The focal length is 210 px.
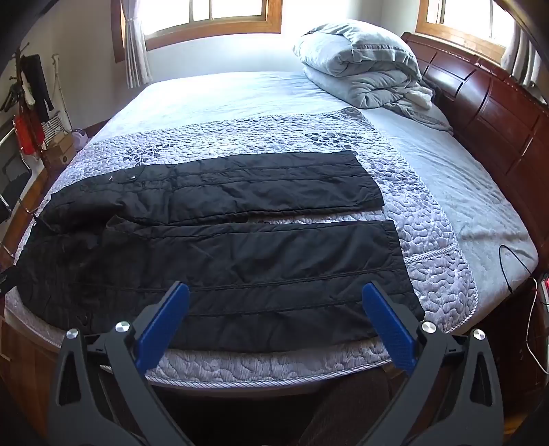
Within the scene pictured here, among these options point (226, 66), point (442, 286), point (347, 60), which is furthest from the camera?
point (226, 66)

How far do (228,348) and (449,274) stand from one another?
42.9 cm

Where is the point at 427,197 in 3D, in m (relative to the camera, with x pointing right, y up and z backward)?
(0.389, 0.073, -0.440)

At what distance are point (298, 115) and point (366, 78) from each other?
46.2 centimetres

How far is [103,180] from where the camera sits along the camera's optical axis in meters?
0.419

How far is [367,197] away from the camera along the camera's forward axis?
1.328ft

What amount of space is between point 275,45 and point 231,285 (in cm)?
213.0

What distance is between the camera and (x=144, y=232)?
0.331 m

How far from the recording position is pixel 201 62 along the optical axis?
4.817ft

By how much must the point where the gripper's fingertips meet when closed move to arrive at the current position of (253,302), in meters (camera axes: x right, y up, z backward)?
(-0.033, -0.072, -0.152)

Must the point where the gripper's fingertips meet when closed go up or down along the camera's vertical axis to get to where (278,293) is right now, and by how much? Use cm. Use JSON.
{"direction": "down", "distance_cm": 6.0}

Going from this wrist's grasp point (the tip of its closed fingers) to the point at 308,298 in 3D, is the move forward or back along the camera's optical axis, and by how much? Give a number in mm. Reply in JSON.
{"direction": "forward", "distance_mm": 157}

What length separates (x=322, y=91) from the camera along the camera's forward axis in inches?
38.55

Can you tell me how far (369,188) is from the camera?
416 millimetres

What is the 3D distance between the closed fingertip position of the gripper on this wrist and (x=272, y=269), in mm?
186

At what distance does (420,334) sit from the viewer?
61 mm

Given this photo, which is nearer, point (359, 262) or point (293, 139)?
point (359, 262)

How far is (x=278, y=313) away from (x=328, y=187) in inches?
10.73

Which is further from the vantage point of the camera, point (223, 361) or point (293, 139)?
point (293, 139)

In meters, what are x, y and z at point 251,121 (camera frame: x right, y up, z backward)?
(-0.088, 0.374, -0.692)

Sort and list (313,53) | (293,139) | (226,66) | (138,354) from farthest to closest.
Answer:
1. (226,66)
2. (313,53)
3. (293,139)
4. (138,354)

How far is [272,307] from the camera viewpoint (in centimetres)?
27.7

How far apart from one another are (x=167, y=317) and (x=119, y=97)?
2.562m

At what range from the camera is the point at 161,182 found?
0.427 m

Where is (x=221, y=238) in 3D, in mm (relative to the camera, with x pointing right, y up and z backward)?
(-90, -22, -340)

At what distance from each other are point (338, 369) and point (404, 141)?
765mm

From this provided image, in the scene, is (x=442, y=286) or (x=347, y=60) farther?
(x=347, y=60)
